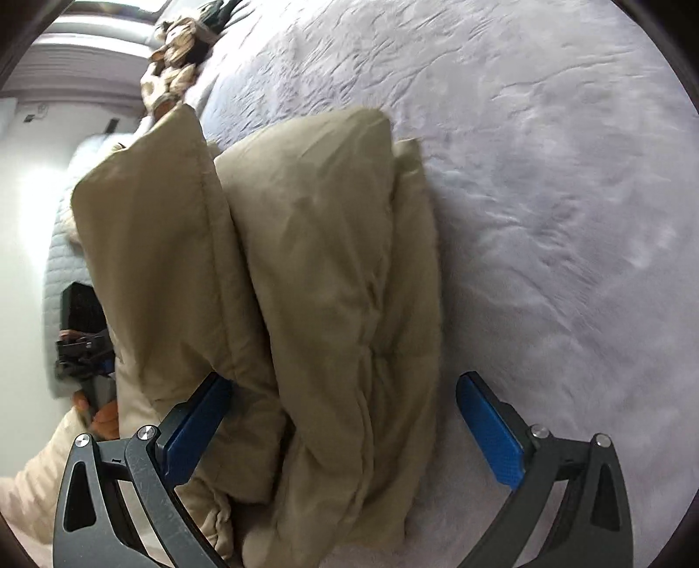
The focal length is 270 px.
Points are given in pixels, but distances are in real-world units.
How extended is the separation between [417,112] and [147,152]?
0.510 feet

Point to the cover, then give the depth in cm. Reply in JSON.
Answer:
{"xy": [545, 196], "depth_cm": 9.7}

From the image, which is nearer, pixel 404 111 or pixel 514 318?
pixel 514 318

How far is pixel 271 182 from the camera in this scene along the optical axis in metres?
0.086

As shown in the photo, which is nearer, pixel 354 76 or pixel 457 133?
pixel 457 133

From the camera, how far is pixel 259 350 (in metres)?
0.102

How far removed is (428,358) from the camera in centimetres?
11.2

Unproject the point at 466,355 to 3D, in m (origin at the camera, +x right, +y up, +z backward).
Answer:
(0.062, -0.028, -0.121)

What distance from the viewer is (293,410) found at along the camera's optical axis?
0.302 ft

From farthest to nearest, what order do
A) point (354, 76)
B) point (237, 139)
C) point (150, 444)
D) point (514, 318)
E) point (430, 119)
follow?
point (237, 139) > point (354, 76) > point (430, 119) > point (514, 318) > point (150, 444)

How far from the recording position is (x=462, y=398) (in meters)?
0.104

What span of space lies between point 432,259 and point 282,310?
6.8 cm

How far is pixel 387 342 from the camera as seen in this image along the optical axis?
0.385 feet

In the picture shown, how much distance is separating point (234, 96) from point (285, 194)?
0.375 metres

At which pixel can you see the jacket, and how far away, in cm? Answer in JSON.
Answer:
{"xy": [315, 271], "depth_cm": 8.6}

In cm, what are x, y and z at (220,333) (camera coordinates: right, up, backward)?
(-4.5, -1.3, -9.4)

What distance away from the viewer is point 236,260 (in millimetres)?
93

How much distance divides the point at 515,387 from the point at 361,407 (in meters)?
0.075

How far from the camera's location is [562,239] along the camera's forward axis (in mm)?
93
